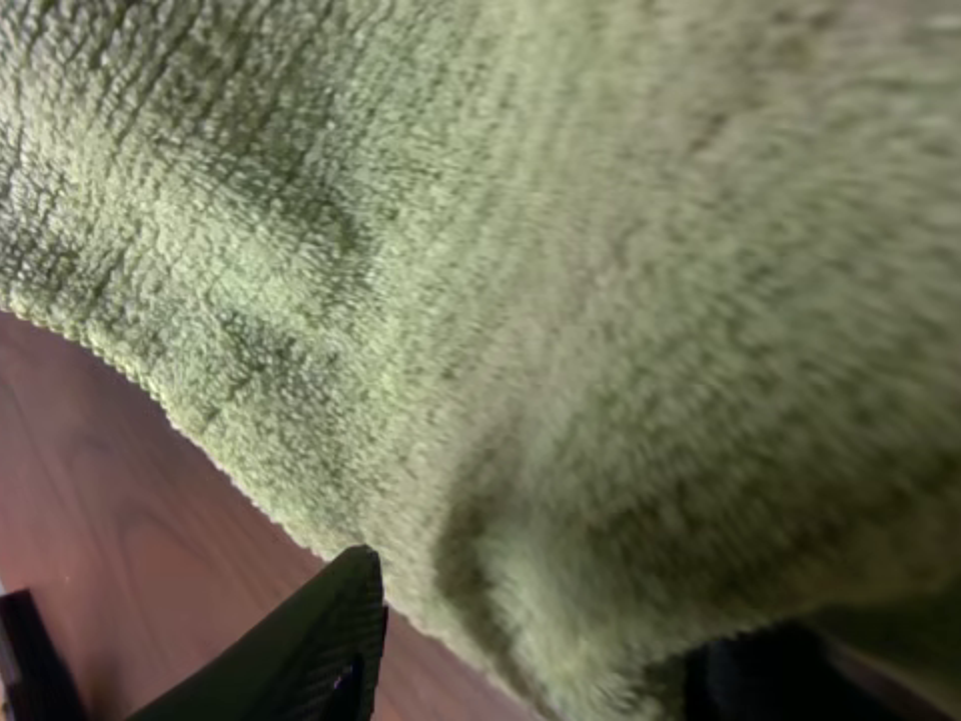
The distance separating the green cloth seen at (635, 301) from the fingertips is five centimetres.
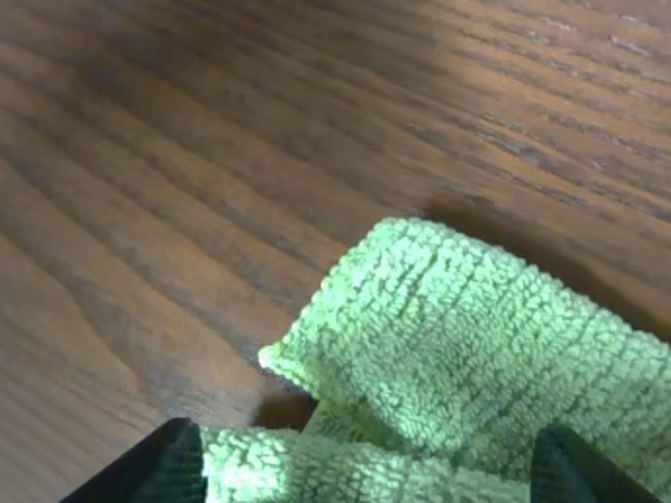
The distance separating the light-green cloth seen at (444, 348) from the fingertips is three centimetres.
